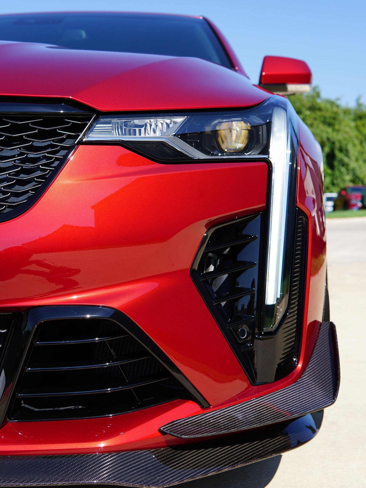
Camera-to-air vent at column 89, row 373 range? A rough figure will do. I'd estimate 119 cm.
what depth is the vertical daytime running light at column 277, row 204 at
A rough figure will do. It's 117 cm away.
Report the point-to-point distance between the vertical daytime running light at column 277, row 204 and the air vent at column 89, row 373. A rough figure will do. Best guess: 42 cm.
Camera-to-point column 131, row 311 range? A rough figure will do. It's roughly 111 cm from the lens.
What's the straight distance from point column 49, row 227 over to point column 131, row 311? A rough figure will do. Straight line: 18 cm.
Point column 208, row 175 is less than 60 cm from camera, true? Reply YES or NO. NO
